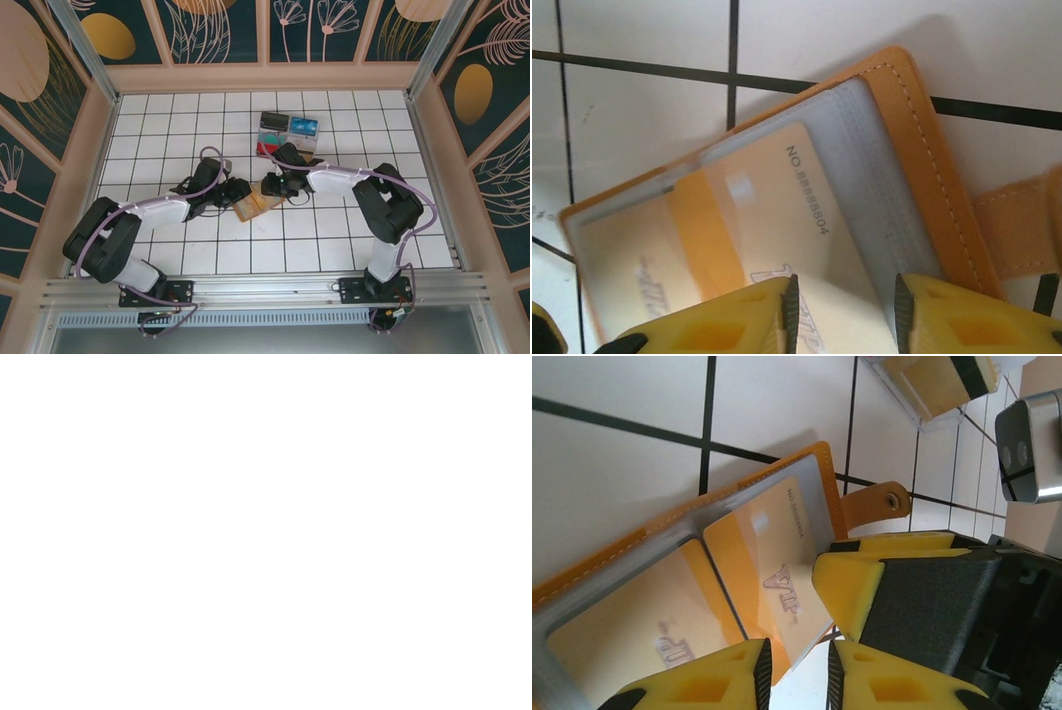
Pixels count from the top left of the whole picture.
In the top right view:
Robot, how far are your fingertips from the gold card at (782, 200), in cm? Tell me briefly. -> Straight-line range from the fingertips to the gold card at (782, 200): 3.0cm.
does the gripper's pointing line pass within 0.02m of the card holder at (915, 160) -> Nope
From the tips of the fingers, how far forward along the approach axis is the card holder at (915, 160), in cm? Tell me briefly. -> The approach-axis offset between the TCP and the card holder at (915, 160) is 1.2cm.
